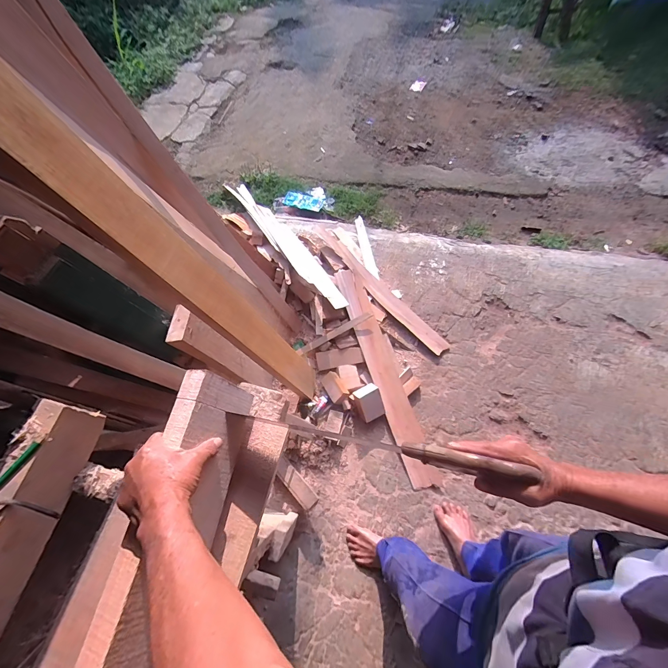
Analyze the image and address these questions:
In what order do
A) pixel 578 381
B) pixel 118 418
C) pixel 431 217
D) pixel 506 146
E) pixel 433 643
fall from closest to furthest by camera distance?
pixel 433 643, pixel 118 418, pixel 578 381, pixel 431 217, pixel 506 146

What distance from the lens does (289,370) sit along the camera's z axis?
114.4 cm

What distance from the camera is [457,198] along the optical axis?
74.68 inches

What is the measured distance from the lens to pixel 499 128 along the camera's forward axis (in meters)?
2.265

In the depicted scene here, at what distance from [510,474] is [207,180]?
2214mm

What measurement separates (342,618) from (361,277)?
1.261m

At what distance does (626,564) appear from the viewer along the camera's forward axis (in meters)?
0.299

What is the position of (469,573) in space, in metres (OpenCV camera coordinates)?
(0.394, 0.696, 0.929)

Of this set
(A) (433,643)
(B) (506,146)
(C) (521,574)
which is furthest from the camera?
(B) (506,146)

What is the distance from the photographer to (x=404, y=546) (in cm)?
90.7

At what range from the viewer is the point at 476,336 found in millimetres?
1437

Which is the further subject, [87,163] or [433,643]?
[87,163]

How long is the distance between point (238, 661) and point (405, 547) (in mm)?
803

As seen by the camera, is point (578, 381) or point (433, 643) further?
point (578, 381)

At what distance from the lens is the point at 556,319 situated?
1.448m

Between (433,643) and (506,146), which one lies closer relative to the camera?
(433,643)

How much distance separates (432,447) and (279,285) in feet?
3.883

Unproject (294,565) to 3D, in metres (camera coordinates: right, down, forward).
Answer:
(-0.133, 0.782, 1.085)

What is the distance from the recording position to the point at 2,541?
545 mm

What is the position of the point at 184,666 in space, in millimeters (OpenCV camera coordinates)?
(-104, 232, 223)

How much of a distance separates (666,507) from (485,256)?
141.8cm

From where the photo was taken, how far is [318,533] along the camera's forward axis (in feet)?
3.676

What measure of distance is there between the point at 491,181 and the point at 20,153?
2.128m
